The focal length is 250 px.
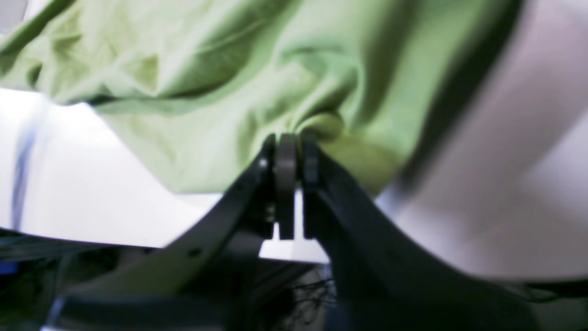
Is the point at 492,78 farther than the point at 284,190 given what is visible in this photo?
Yes

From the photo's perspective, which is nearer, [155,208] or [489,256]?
[489,256]

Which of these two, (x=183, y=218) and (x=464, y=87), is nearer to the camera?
(x=464, y=87)

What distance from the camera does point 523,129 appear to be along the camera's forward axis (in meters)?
0.132

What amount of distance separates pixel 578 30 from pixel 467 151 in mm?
77

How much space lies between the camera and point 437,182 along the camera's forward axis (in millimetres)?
150

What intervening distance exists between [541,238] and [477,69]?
0.318ft

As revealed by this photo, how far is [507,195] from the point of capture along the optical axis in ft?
0.438

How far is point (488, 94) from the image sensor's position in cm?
14.2

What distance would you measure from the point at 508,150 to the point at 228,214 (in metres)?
0.149

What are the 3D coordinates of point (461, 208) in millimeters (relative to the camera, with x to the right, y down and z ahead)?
(96, 24, 143)

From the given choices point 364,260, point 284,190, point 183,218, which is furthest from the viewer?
point 183,218

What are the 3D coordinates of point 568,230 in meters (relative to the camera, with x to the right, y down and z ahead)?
(0.136, 0.032, 0.123)

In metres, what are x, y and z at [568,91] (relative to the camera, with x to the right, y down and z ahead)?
(0.137, -0.037, 0.123)

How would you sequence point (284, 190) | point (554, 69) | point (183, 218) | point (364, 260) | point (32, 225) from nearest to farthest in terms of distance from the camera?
point (364, 260)
point (284, 190)
point (554, 69)
point (183, 218)
point (32, 225)

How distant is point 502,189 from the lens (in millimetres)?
135

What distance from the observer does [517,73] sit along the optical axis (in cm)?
13.6

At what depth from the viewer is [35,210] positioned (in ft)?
1.318

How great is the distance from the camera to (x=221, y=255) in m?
0.060

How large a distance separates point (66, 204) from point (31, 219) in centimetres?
12.3

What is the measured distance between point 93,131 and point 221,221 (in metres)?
0.368

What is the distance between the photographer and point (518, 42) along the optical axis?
0.137 metres

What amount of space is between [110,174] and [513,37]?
398 mm
